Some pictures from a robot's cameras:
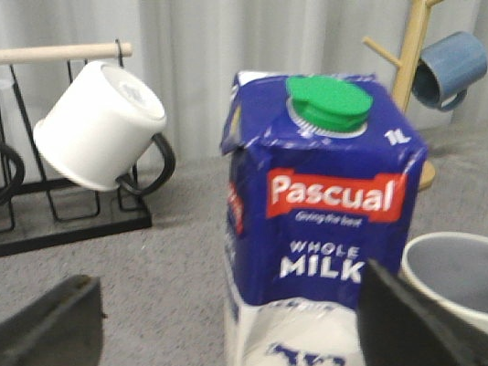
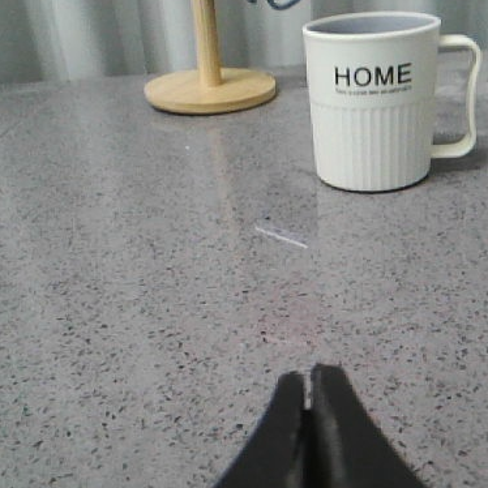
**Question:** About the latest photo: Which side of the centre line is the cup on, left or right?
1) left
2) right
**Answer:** 2

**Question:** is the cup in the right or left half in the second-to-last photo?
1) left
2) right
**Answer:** 1

